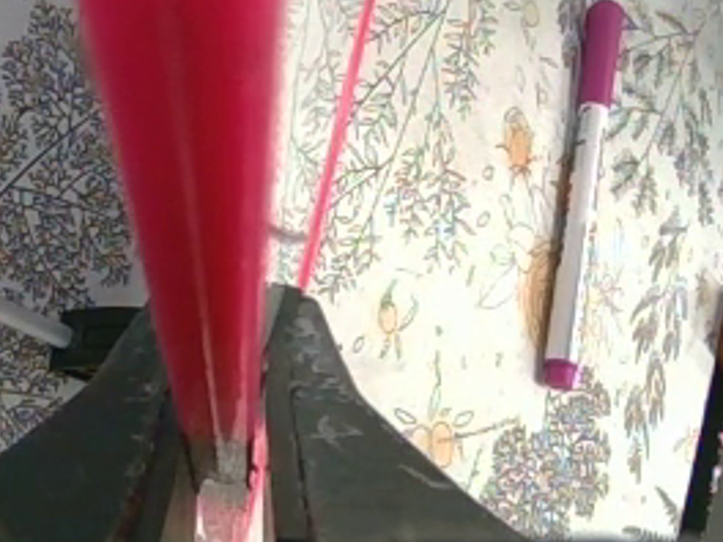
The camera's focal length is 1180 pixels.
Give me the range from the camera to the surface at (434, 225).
About 35.0cm
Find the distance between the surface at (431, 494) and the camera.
About 8.5cm
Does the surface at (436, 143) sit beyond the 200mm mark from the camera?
Yes
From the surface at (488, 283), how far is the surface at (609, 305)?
About 7.4cm
